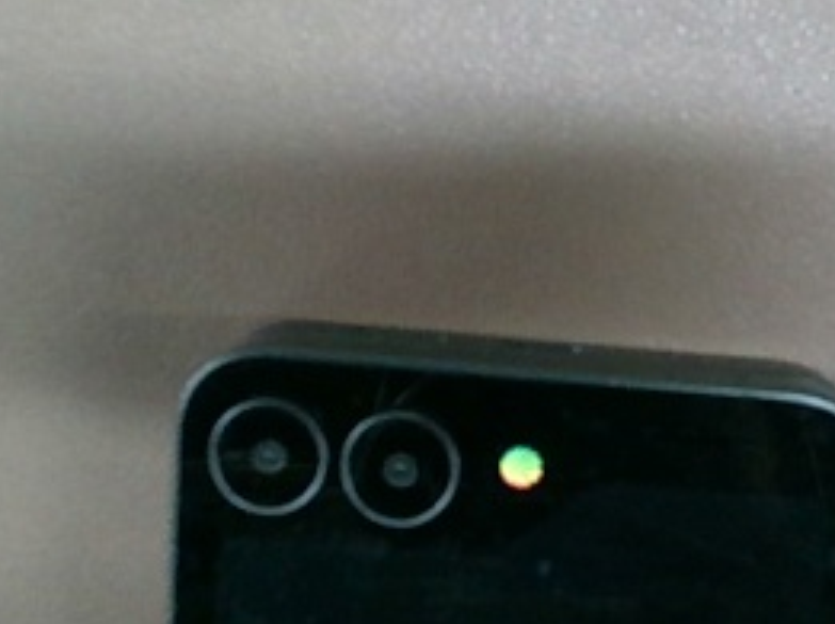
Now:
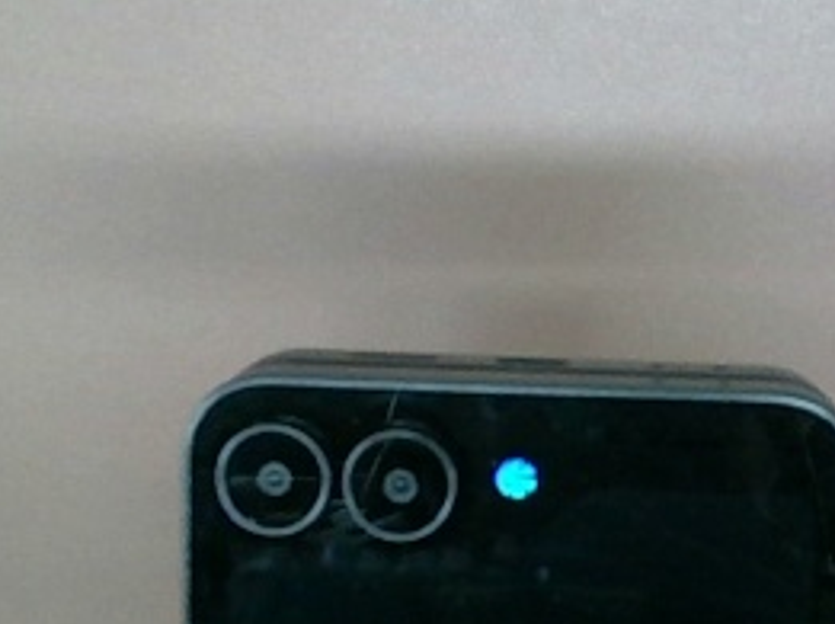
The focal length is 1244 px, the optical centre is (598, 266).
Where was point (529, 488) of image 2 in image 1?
moved
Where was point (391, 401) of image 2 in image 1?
moved
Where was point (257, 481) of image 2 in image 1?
moved
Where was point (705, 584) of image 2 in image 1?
moved
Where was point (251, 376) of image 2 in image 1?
moved
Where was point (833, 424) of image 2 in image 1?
moved
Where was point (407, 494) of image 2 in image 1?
moved
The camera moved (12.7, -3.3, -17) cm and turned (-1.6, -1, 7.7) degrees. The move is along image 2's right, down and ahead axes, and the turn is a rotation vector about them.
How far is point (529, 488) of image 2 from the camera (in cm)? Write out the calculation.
Same point in image 1: it moved, so can't triangulate
Estimated depth ~ 13.4 cm
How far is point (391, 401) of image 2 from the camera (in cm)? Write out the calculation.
Same point in image 1: it moved, so can't triangulate
Estimated depth ~ 13.3 cm
